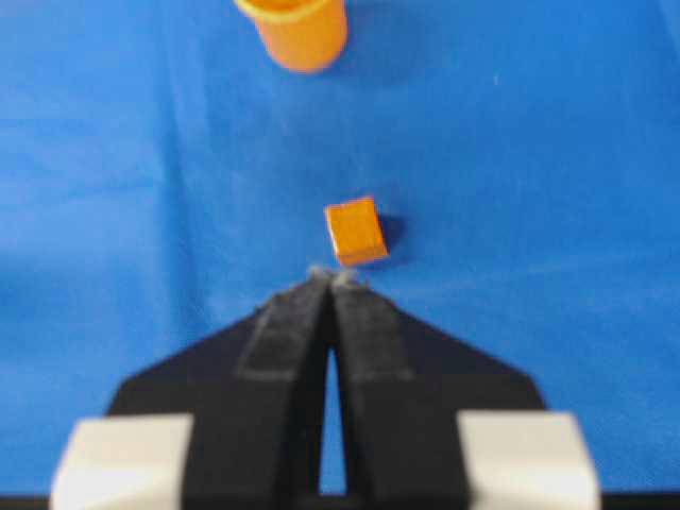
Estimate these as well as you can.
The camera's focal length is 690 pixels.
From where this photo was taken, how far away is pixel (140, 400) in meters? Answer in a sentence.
The estimated depth of pixel (140, 400) from the camera is 0.08 meters.

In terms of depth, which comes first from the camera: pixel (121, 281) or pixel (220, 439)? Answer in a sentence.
Between pixel (220, 439) and pixel (121, 281), the nearer to the camera turns out to be pixel (220, 439).

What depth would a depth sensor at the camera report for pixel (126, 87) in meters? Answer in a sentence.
From the lens, pixel (126, 87) is about 0.41 meters away.

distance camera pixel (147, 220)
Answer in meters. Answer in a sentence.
In camera coordinates, pixel (147, 220) has a depth of 0.38 meters.

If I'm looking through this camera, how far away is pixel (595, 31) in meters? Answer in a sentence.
Pixel (595, 31) appears at a camera distance of 0.38 meters.

